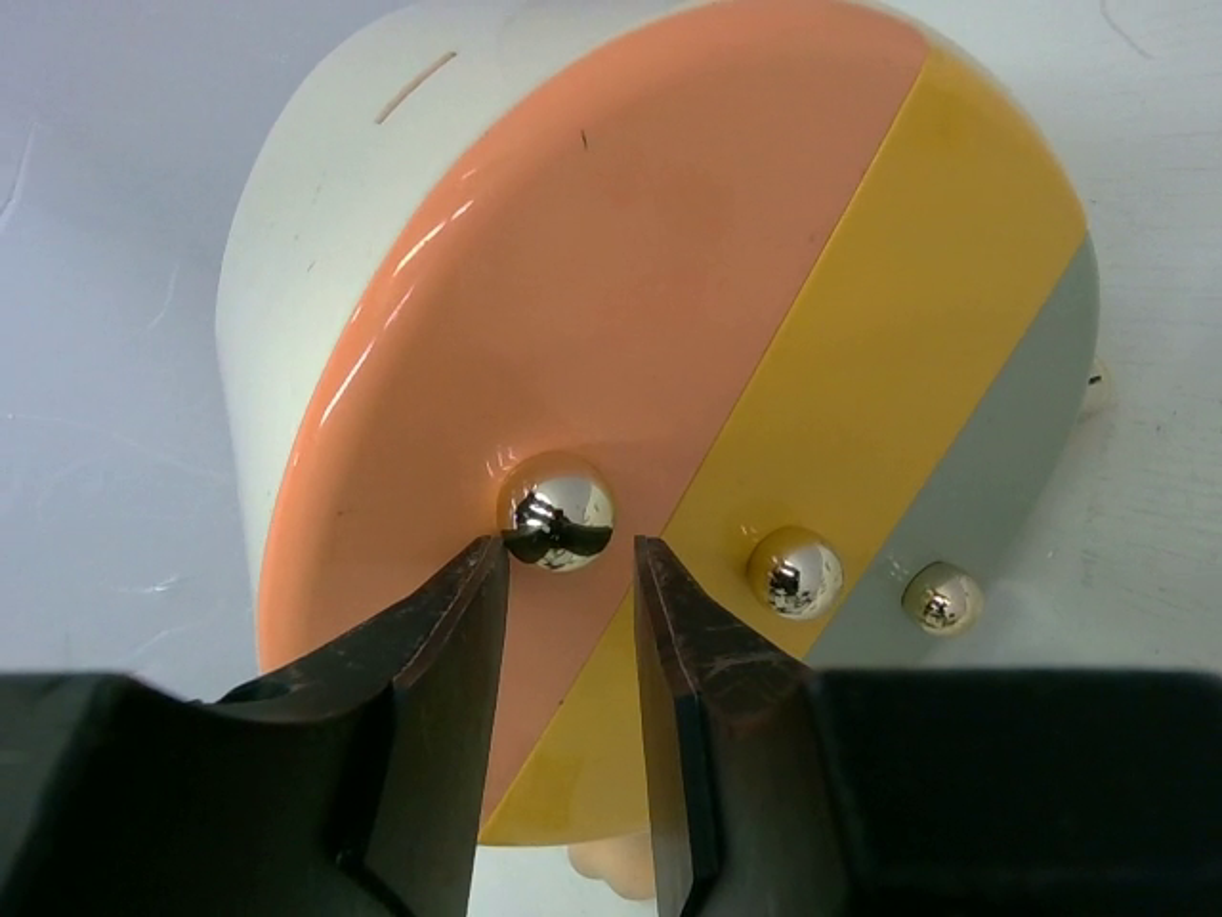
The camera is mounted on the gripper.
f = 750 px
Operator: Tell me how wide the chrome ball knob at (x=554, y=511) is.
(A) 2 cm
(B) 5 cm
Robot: A
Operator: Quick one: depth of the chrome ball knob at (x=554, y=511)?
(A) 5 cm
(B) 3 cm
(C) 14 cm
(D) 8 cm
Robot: C
